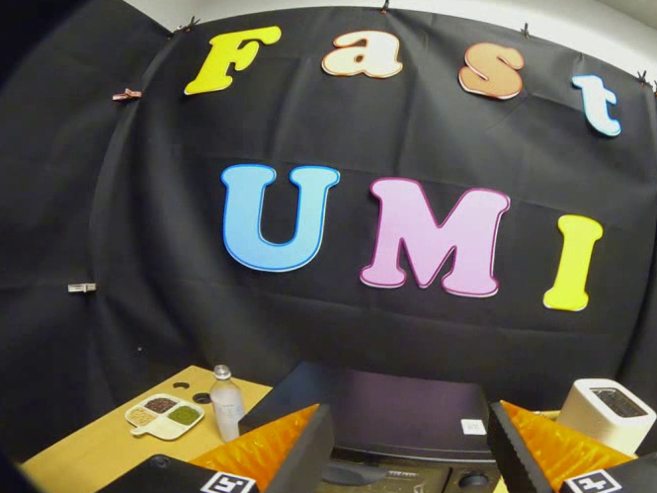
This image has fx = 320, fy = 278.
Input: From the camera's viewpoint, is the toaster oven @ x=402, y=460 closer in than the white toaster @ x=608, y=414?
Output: yes
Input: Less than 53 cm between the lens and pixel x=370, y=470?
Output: yes
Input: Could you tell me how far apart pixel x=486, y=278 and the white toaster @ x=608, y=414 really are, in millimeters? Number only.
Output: 490
